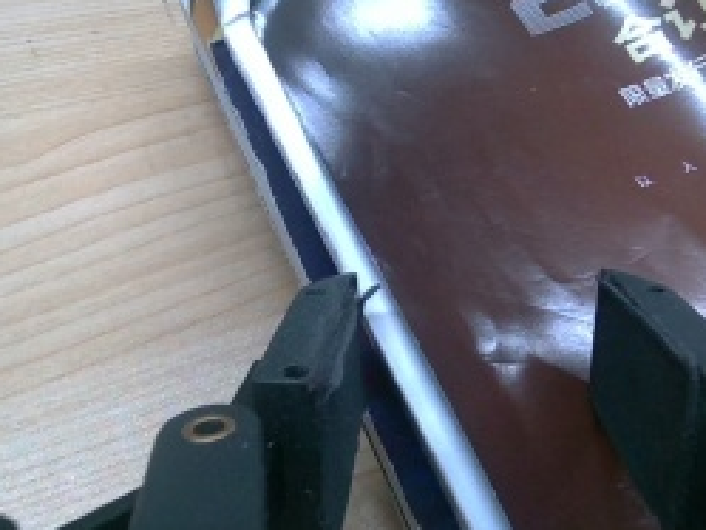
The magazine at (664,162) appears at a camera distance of 13 cm.
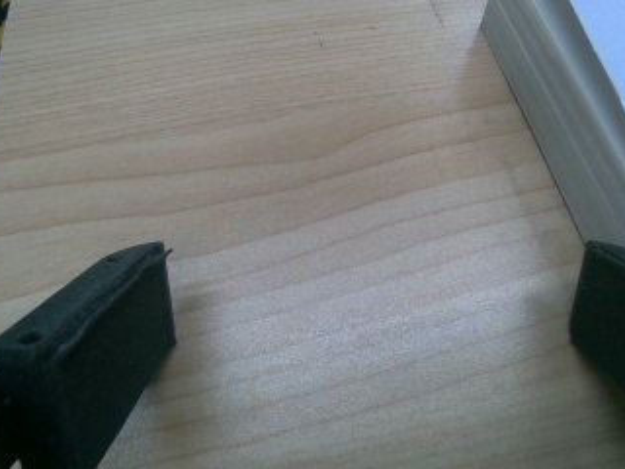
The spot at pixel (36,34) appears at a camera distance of 15 cm.
